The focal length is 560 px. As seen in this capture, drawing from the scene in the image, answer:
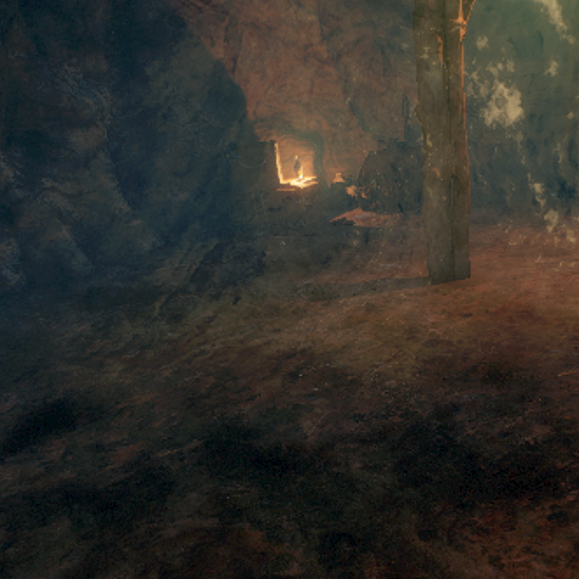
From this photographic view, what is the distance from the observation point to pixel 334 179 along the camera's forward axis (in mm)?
15042

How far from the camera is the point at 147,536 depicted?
3359mm

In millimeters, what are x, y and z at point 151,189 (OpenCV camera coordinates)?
(-3246, -2232, 14472)

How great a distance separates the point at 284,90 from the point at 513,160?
20.6 ft

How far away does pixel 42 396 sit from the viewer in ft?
19.5

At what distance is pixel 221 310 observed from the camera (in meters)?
7.40

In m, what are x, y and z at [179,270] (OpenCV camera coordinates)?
(-1.87, -0.24, 10.18)

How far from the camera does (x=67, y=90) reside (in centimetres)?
1185

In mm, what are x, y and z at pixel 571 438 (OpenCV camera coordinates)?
(1942, 1024, 3577)

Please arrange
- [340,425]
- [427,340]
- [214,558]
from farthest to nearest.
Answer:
[427,340] > [340,425] > [214,558]

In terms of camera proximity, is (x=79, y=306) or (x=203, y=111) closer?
(x=79, y=306)

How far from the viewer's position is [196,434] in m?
4.64

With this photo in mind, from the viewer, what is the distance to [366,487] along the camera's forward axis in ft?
11.5

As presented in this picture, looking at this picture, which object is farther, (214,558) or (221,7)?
(221,7)

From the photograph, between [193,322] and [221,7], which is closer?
[193,322]

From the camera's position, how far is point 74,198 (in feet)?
41.4

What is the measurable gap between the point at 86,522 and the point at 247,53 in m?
13.8

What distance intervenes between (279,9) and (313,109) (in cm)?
260

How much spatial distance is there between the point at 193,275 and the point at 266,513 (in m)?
6.90

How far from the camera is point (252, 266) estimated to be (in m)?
9.90

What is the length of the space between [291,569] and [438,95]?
577cm

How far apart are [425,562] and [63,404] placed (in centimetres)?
414

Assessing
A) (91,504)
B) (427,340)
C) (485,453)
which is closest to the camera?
(485,453)
